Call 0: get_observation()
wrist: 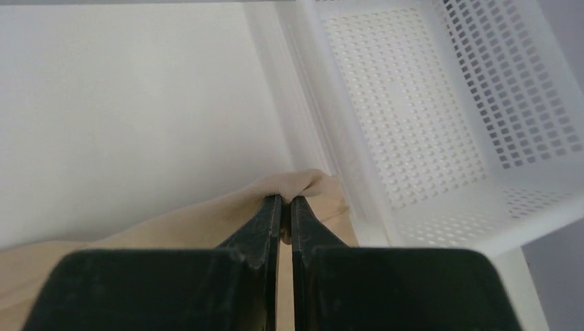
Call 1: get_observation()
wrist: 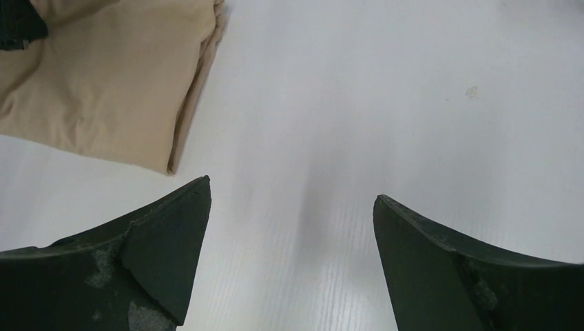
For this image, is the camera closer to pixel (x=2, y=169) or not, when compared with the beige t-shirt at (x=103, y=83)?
nope
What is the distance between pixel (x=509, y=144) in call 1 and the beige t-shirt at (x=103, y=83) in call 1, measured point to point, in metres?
0.405 metres
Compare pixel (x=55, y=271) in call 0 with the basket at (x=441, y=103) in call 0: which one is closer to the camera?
pixel (x=55, y=271) in call 0
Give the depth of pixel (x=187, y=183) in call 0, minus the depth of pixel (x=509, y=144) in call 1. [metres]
0.057 metres
